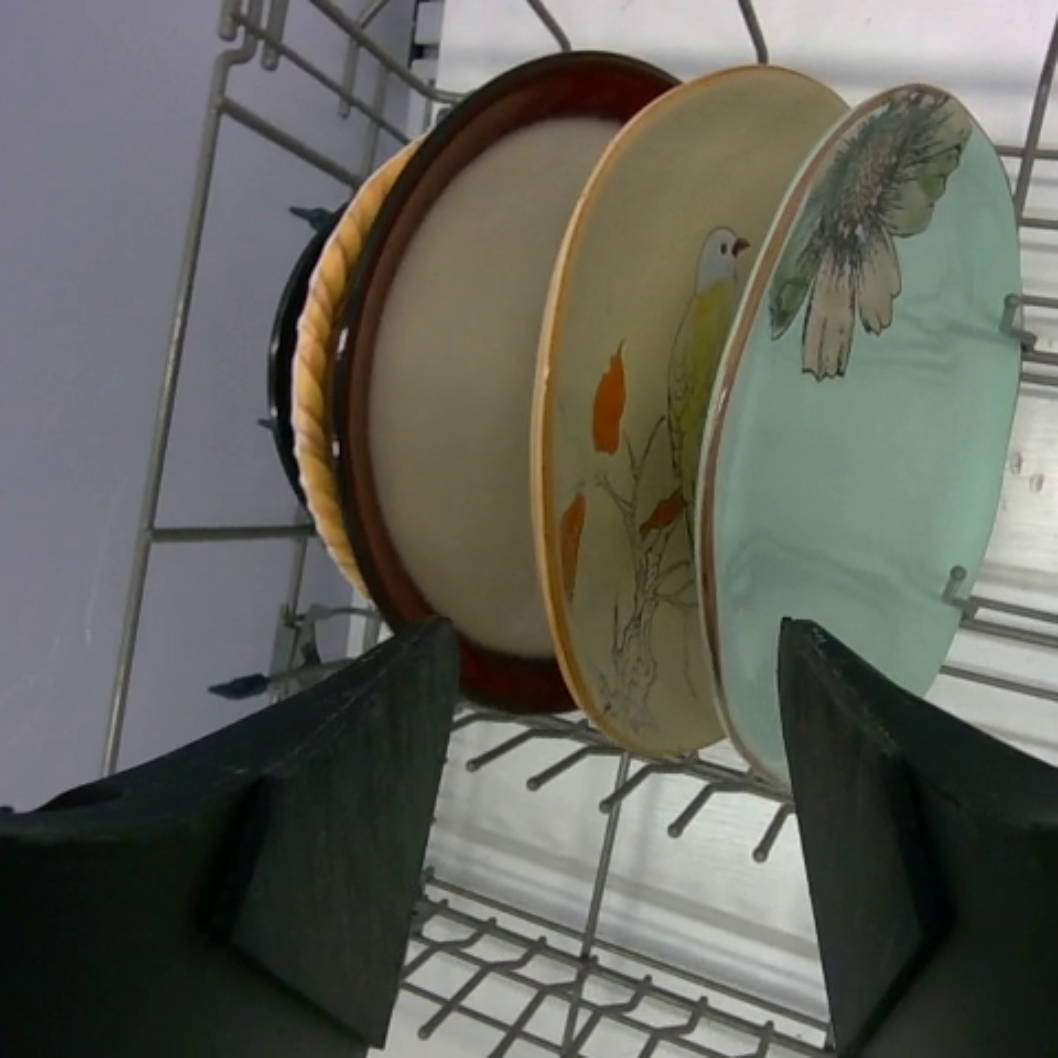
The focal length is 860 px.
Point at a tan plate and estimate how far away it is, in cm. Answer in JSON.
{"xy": [688, 188], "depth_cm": 22.0}
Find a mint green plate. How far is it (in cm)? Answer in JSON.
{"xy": [865, 395], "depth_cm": 24.5}
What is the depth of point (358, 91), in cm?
39.0
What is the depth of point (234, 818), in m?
0.072
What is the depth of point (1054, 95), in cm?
33.3
